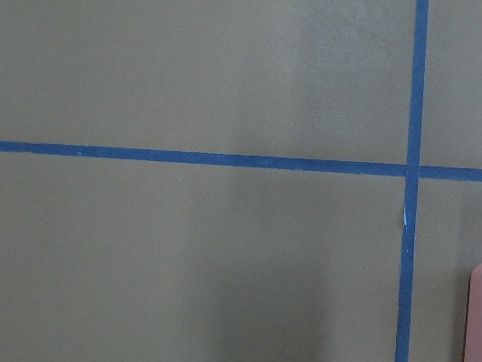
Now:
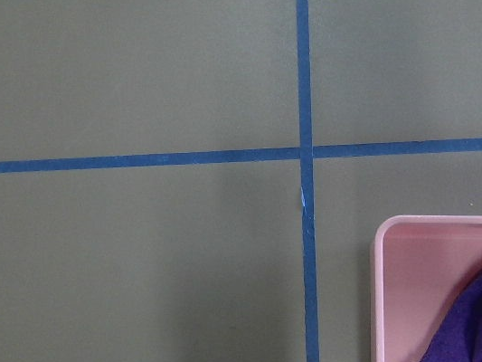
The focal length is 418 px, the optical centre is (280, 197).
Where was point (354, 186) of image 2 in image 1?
[459, 211]
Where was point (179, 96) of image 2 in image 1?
[288, 100]
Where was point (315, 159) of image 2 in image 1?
[421, 179]
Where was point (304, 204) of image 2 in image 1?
[405, 223]
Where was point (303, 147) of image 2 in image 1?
[410, 165]
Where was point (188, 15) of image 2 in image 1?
[304, 21]
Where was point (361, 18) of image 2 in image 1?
[481, 41]
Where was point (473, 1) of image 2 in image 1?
out of view
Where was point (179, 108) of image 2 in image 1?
[287, 112]
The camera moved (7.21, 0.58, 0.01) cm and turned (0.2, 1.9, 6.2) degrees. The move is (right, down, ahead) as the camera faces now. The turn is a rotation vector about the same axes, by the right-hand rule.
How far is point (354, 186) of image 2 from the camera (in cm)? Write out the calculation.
In image 1: (459, 211)
Lens distortion: small
With the camera's turn undone = (459, 211) rotated by (-0.2, -1.9, -6.2) degrees = (443, 194)
Parallax in x = 443 - 354 = 89 px
Pixels from centre = 443 - 280 = 163 px
Depth = (focal length * move right - pixels from centre * move ahead) / parallax = (418 * 7.21 - 163 * 0.01) / 89 = (3013.78 - 1.63) / 89 = 3012.15 / 89 = 33.8 cm
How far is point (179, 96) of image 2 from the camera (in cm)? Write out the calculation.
In image 1: (288, 100)
Lens distortion: small
With the camera's turn undone = (288, 100) rotated by (-0.2, -1.9, -6.2) degrees = (264, 102)
Parallax in x = 264 - 179 = 85 px
Pixels from centre = 264 - 280 = -16 px
Depth = (focal length * move right - pixels from centre * move ahead) / parallax = (418 * 7.21 - (-16) * 0.01) / 85 = (3013.78 - (-0.16)) / 85 = 3013.94 / 85 = 35.5 cm
